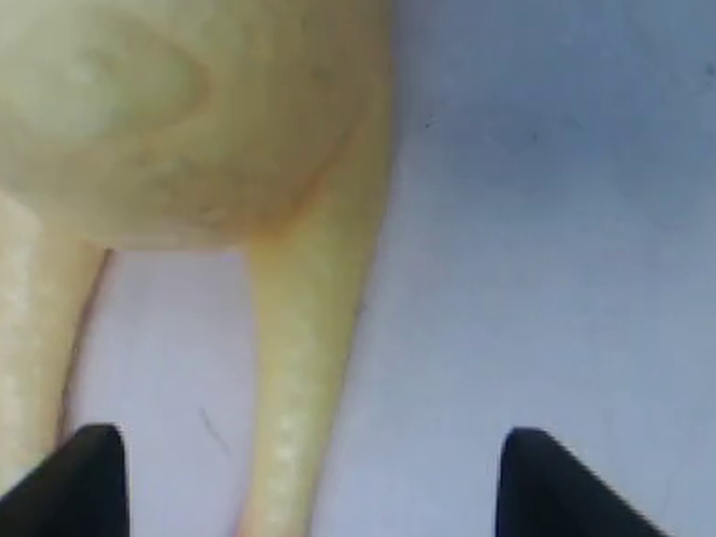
Assess if the surface at [627, 408] is at a larger distance from the camera than the surface at [636, 536]. Write 1 for yes and 0 for no.
1
How much distance separates the camera from the surface at [532, 315]? No need to be exact.
20 cm or so.
Please report the distance between the lens and the surface at [444, 289]. No need to be exact.
Around 20 cm.
Give me the depth of the surface at [377, 63]. No need to be exact.
The camera is 17 cm from the surface at [377, 63].
What distance separates the surface at [532, 315] from the surface at [627, 408]? No need to be exact.
Roughly 3 cm in a straight line.
